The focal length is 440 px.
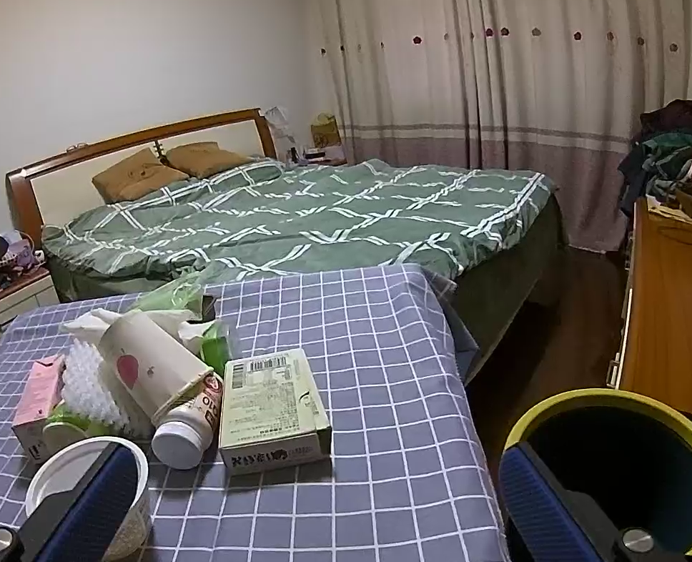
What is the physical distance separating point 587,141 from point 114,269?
2734mm

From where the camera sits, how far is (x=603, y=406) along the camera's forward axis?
1.312 feet

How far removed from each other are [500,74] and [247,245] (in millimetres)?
2258

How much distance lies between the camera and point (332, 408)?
1.191ft

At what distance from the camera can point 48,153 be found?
2.00 meters

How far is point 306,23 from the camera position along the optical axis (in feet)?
10.86

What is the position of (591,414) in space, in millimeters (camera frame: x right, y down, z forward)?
(267, 135, 403)

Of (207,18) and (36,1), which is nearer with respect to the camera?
(36,1)

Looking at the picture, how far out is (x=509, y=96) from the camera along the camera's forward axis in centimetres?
265.3

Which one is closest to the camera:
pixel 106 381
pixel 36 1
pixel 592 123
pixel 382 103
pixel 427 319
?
pixel 106 381

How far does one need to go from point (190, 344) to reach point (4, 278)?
1951 mm

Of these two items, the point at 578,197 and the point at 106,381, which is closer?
the point at 106,381

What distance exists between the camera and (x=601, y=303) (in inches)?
81.99

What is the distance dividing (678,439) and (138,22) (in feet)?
10.31

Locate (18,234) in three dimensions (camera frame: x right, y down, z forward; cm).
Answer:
(-171.5, -29.8, 185.0)

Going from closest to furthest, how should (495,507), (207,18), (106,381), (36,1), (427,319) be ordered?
(495,507) < (106,381) < (427,319) < (36,1) < (207,18)

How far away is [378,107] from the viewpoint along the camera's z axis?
127.86 inches

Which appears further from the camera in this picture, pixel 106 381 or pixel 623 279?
pixel 623 279

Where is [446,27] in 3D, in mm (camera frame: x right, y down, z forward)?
(731, -1814, 2701)

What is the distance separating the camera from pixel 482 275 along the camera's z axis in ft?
4.05

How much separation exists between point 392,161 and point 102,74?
2187mm

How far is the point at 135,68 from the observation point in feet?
7.65

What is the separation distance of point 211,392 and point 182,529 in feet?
0.38
